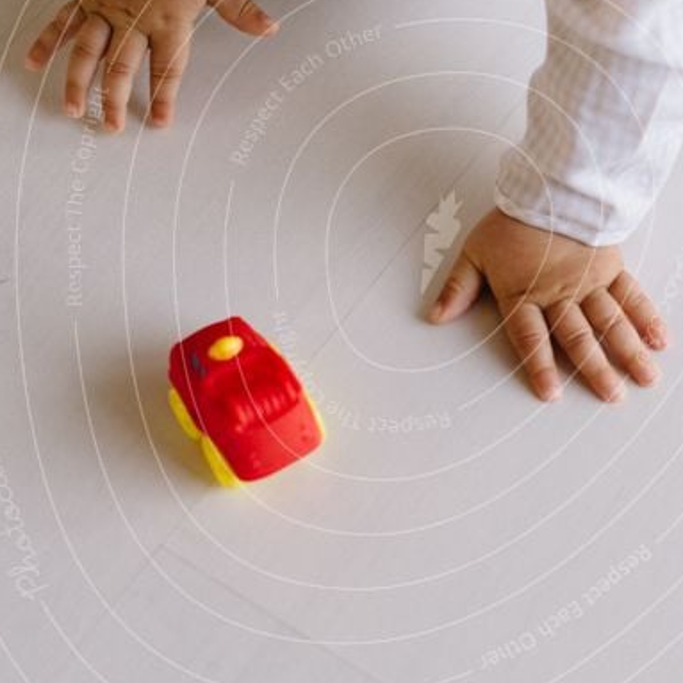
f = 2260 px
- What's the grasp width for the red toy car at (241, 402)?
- It measures about 58 mm.
